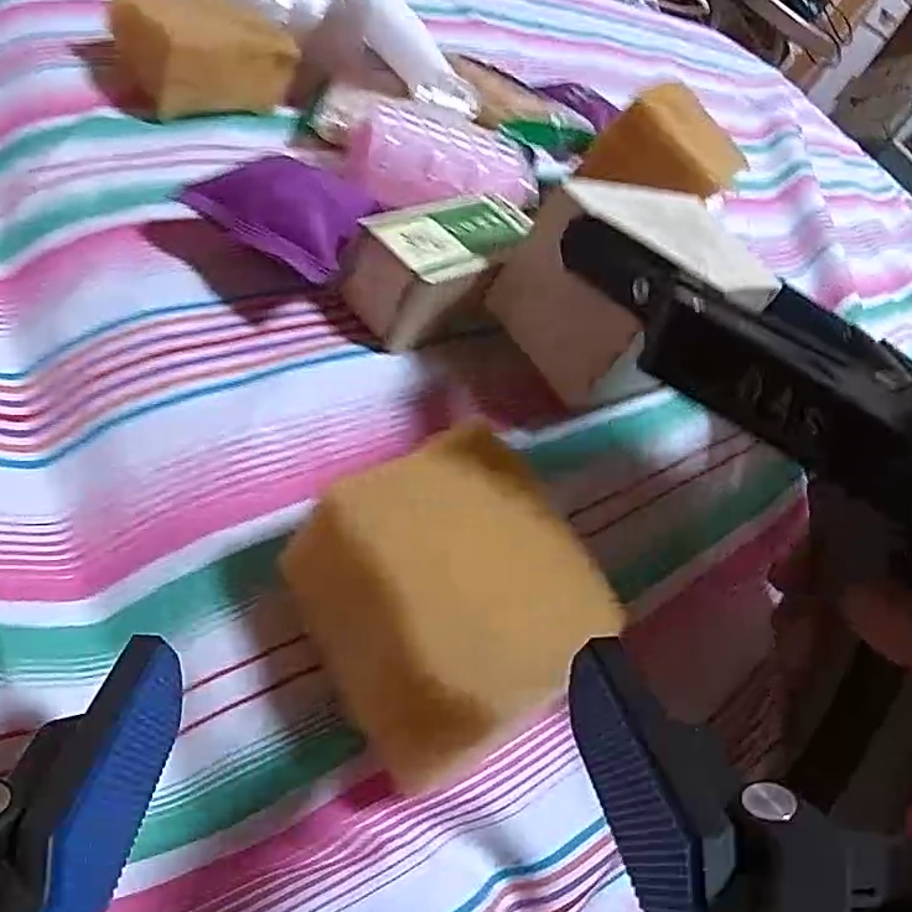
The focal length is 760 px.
Question: Scanning the photo from the right edge inward, does the tan block @ (449,599) show up earlier than the purple pouch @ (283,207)?
Answer: yes

Question: Is the purple pouch closer to the image's right edge than to its left edge?
Answer: no

Question: When a scanner sweeps this picture from top to bottom, does it reach the purple pouch earlier than the tan block @ (449,599)?
Answer: yes

